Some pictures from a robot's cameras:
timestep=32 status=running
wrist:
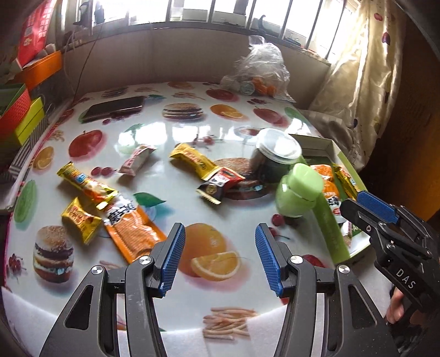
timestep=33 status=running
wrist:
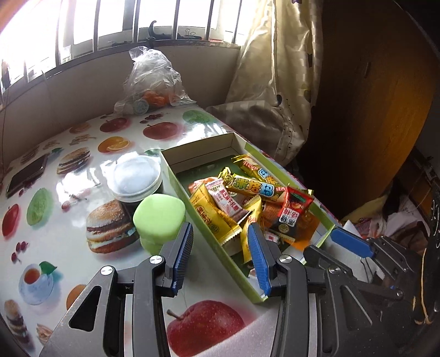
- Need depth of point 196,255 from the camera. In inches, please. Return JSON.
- {"value_in": 7.3}
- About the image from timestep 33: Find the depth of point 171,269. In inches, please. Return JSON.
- {"value_in": 2.8}
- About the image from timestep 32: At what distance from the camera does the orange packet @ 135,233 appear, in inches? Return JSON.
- {"value_in": 6.6}
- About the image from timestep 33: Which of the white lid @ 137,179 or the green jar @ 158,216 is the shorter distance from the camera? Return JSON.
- {"value": "green jar"}
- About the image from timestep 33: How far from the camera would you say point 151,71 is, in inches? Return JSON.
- {"value_in": 13.6}
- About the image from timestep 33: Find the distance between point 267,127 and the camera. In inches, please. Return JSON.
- {"value_in": 23.7}
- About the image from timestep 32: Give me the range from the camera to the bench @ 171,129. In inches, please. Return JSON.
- {"value_in": 12.0}
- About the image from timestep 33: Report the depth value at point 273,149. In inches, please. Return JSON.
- {"value_in": 24.0}
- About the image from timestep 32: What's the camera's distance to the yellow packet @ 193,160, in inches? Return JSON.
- {"value_in": 9.3}
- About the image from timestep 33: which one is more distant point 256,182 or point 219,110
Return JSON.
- {"value": "point 219,110"}
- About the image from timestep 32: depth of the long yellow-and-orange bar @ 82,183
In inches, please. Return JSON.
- {"value_in": 6.9}
